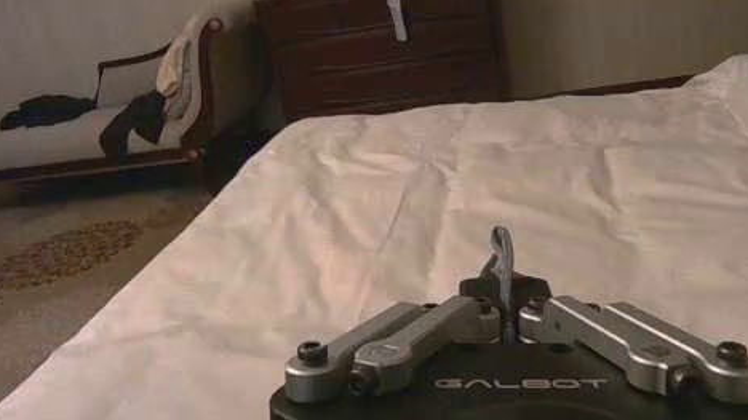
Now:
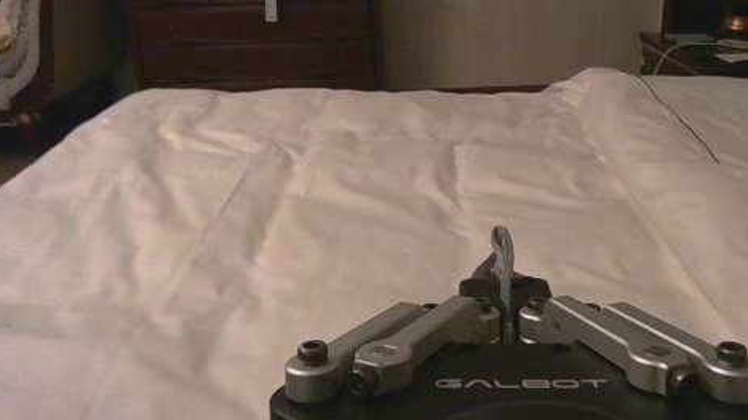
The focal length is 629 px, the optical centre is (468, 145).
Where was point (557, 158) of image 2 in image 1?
[715, 155]
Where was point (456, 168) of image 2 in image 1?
[610, 172]
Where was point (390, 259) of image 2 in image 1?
[561, 269]
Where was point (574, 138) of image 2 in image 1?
[729, 131]
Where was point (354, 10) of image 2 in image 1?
[476, 23]
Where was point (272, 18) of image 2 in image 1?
[402, 39]
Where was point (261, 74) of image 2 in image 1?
[393, 94]
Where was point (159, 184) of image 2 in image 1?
[328, 208]
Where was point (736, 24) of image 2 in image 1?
out of view
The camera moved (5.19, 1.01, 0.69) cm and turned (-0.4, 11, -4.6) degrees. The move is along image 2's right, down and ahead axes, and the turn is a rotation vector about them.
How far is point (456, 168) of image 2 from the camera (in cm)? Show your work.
In image 1: (610, 172)
Lens distortion: small
Corrected for the turn = (610, 172) rotated by (0.4, -11, 4.6) degrees = (485, 173)
Shift in x = 485 - 456 = 29 px
Pixels from centre = 485 - 468 = 17 px
Depth = (focal length * move right - pixels from centre * move ahead) / shift = (629 * 5.19 - 17 * 0.69) / 29 = (3264.51 - 11.73) / 29 = 3252.78 / 29 = 112.2 cm
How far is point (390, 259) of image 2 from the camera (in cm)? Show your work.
In image 1: (561, 269)
Lens distortion: small
Corrected for the turn = (561, 269) rotated by (0.4, -11, 4.6) degrees = (430, 266)
Shift in x = 430 - 390 = 40 px
Pixels from centre = 430 - 468 = -38 px
Depth = (focal length * move right - pixels from centre * move ahead) / shift = (629 * 5.19 - (-38) * 0.69) / 40 = (3264.51 - (-26.22)) / 40 = 3290.73 / 40 = 82.3 cm
